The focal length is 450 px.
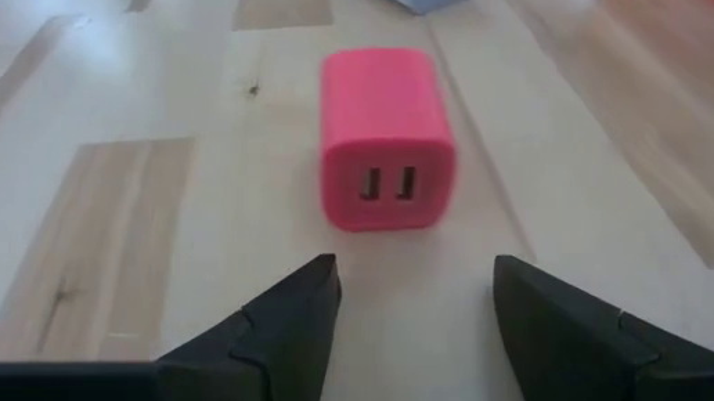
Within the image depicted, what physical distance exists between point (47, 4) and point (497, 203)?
238mm

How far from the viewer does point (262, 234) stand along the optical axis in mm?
125

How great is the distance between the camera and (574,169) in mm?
140

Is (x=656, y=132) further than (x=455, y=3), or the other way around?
(x=455, y=3)

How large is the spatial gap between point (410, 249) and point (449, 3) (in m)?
0.151

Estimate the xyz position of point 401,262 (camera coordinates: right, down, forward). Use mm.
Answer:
(12, 16, 118)

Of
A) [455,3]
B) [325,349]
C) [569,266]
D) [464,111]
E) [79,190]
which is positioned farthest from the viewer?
[455,3]

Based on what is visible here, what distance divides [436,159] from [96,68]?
0.153 meters

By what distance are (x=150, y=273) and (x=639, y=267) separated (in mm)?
127

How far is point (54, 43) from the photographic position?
200 mm

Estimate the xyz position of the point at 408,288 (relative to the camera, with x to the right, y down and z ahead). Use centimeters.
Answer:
(1.3, 2.2, 11.2)

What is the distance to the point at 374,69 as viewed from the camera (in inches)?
4.66

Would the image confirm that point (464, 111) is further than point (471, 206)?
Yes

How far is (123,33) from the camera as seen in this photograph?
20.5 cm

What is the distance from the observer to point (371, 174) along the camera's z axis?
4.38 inches

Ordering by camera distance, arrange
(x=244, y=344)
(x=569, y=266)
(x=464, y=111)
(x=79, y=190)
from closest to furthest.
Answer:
(x=244, y=344)
(x=569, y=266)
(x=79, y=190)
(x=464, y=111)

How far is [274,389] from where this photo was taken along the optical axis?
63mm

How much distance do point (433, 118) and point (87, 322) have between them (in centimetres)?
9.5

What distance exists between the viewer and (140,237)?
12.5cm

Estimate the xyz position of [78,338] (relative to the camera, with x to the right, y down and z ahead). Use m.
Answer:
(-0.064, 0.032, 0.105)

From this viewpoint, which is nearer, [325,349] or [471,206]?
[325,349]

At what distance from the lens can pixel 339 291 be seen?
11.1 centimetres
